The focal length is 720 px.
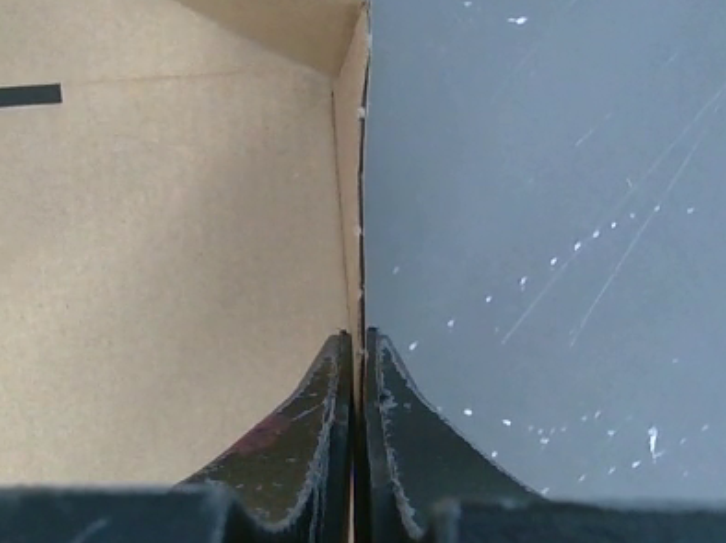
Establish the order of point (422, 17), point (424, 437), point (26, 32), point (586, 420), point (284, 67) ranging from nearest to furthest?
point (424, 437) < point (26, 32) < point (284, 67) < point (422, 17) < point (586, 420)

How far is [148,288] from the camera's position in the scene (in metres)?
0.189

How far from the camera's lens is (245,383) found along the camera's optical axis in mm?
198

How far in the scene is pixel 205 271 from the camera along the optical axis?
0.193m

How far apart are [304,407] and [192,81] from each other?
11.3 centimetres

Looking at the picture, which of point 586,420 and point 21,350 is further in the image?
point 586,420

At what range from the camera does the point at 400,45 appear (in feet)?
0.714

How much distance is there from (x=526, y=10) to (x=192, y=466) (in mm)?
174

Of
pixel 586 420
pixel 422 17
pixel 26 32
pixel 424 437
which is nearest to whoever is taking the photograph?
pixel 424 437

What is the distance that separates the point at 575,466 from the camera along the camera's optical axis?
25.5 centimetres

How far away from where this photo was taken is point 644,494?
0.268m

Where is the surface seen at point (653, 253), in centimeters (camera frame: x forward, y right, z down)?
(26.0, 10.6, -0.7)

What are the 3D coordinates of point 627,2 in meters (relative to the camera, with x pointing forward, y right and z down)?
(0.246, 0.093, -0.094)

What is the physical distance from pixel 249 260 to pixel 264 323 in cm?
1.8

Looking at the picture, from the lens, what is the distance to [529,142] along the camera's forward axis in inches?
9.33

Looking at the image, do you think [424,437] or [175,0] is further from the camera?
[175,0]

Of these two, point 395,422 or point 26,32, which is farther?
point 26,32

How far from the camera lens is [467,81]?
22.7 centimetres

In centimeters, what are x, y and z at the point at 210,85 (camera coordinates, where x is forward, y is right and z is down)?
(18.7, -3.9, -4.9)

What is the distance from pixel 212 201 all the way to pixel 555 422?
5.55 inches

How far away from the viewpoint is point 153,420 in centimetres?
19.1

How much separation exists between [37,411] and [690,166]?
230mm

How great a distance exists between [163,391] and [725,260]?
0.212 metres
